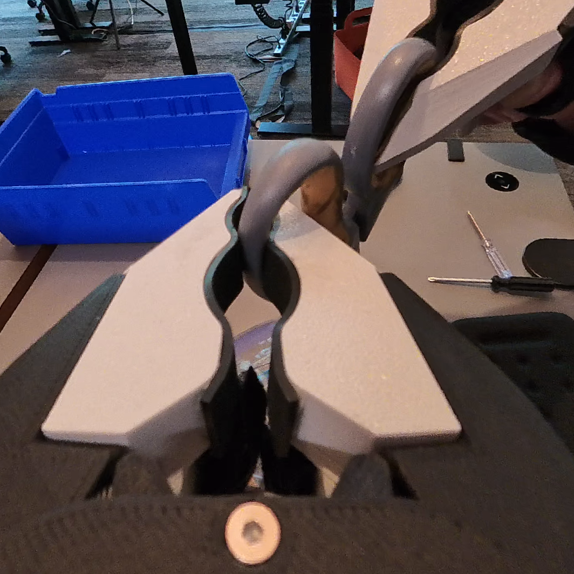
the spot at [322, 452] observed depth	76 mm
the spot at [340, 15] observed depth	2242 mm
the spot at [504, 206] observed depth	493 mm
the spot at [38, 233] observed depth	485 mm
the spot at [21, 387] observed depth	70 mm
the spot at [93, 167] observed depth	589 mm
